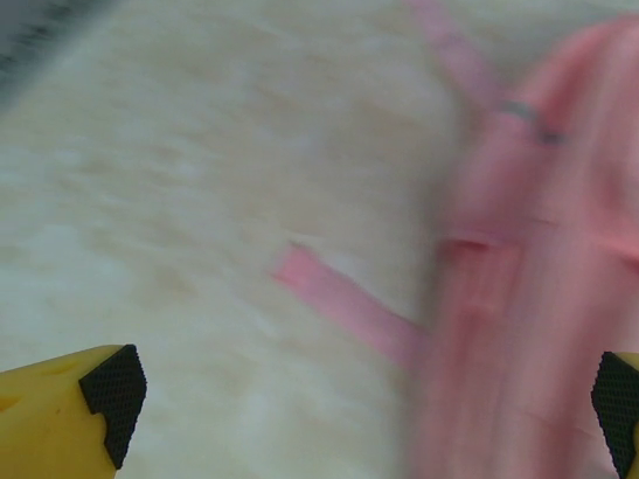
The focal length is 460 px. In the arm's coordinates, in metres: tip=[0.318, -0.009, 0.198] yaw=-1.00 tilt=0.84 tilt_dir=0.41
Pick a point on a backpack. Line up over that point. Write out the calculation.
Backpack: pixel (608, 215)
Where the gripper would land: (313, 379)
Error right in the image ≈ 0.144 m
Error up in the image ≈ 0.080 m
Image right, in the arm's axes = (cos(yaw), sin(yaw)) = (cos(-1.00), sin(-1.00)) = (0.540, -0.841)
Image up, in the arm's axes = (-sin(yaw), cos(yaw)) = (0.841, 0.540)
Move = error right * image right + error up * image up = 0.144 * (0.540, -0.841) + 0.080 * (0.841, 0.540) = (0.145, -0.078) m
New position = tip + move = (0.318, -0.009) + (0.145, -0.078) = (0.463, -0.087) m
Distance to move = sqrt(0.145^2 + (-0.078)^2) = 0.165 m
Lined up already (within 0.02 m)? 0.165 >= 0.02, so no
